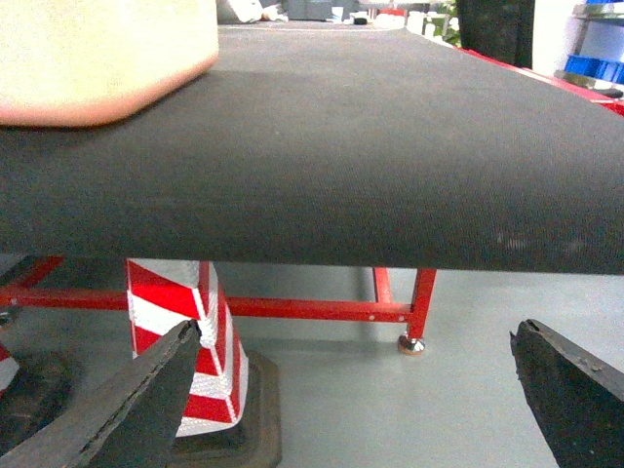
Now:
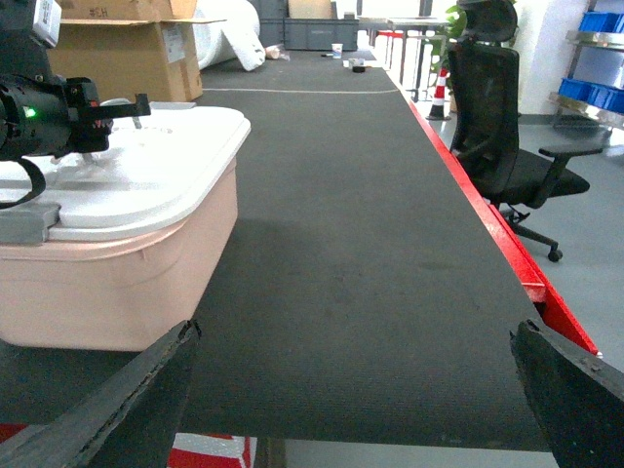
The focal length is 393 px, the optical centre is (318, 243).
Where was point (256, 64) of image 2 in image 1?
[253, 18]
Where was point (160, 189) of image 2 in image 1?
out of view
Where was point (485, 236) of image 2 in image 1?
[524, 77]
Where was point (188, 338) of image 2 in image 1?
on the gripper
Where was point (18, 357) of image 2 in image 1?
out of view
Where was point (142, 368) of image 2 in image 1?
on the gripper
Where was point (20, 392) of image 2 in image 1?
out of view
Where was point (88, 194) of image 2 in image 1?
out of view
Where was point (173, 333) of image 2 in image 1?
on the gripper
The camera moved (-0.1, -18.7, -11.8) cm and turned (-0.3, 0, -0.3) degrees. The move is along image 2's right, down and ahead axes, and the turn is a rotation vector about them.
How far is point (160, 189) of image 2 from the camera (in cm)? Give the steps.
In image 1: out of view, so can't triangulate
Depth: about 31.3 cm
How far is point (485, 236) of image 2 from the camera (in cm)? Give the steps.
In image 1: (524, 77)
Lens distortion: small
Corrected for the turn = (524, 77) rotated by (0.3, 0, 0.3) degrees = (525, 76)
Disparity in y = 76 - 236 = -160 px
Pixels from centre = 76 - 243 = -167 px
Depth = (focal length * move down - pixels from centre * move ahead) / disparity = (393 * (-18.7) - (-167) * (-11.8)) / (-160) = (-7349.1 - 1970.6) / (-160) = -9319.7 / (-160) = 58.2 cm
